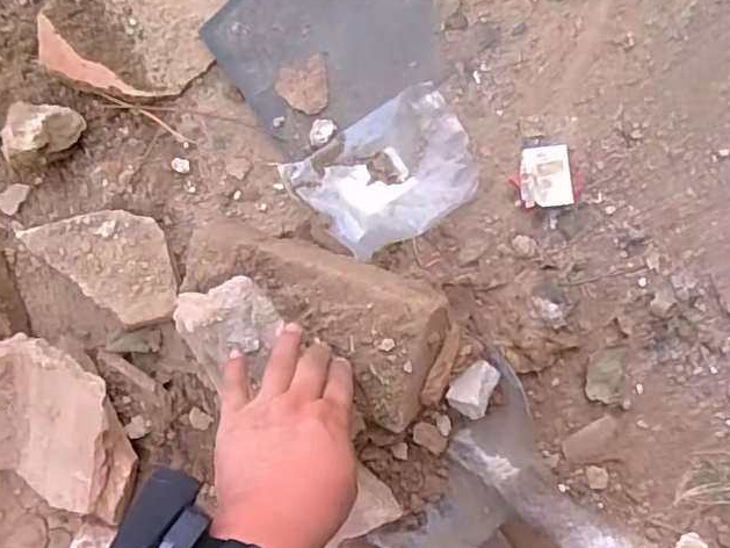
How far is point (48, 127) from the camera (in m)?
0.582
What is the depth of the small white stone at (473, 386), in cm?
53.9
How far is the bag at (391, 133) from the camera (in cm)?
60.6
